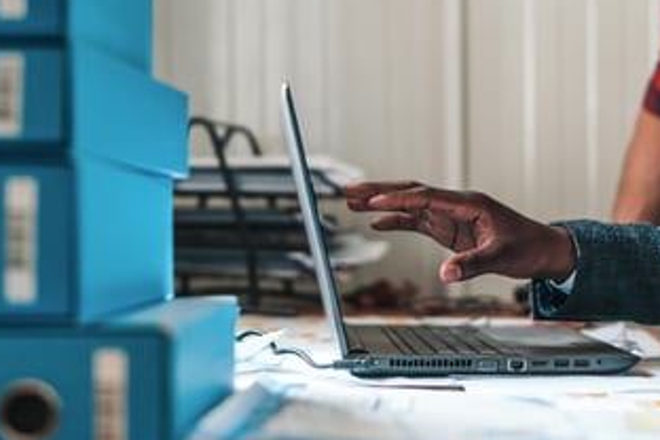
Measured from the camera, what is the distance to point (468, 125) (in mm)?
2297

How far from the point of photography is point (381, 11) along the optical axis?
2292mm

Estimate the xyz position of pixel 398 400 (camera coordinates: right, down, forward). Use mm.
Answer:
(46, 121, 1018)

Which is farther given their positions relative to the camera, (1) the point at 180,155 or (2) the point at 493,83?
(2) the point at 493,83

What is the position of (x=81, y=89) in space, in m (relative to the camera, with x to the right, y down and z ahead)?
(-0.12, -0.06, 0.72)

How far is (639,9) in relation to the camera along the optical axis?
2281 mm

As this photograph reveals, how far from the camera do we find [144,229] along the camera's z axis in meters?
0.87

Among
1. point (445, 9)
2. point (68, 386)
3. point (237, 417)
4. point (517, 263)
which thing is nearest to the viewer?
point (68, 386)

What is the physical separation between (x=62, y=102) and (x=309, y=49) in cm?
160

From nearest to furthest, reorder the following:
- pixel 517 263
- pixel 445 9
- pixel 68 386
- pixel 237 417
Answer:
pixel 68 386 < pixel 237 417 < pixel 517 263 < pixel 445 9

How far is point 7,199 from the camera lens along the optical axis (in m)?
0.70

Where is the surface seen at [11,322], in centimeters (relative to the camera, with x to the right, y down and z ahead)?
(-15, 5, 71)

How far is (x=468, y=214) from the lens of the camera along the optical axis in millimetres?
1375

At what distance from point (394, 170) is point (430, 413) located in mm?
1394

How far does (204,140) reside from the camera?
2268mm

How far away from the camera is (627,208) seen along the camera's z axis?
6.91 feet

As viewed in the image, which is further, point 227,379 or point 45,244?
point 227,379

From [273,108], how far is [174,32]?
19 cm

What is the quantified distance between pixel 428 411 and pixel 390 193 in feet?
1.47

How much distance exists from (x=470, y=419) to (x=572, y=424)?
6 cm

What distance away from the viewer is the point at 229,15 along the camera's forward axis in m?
2.29

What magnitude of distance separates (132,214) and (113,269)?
0.06 m

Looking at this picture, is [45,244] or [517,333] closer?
[45,244]
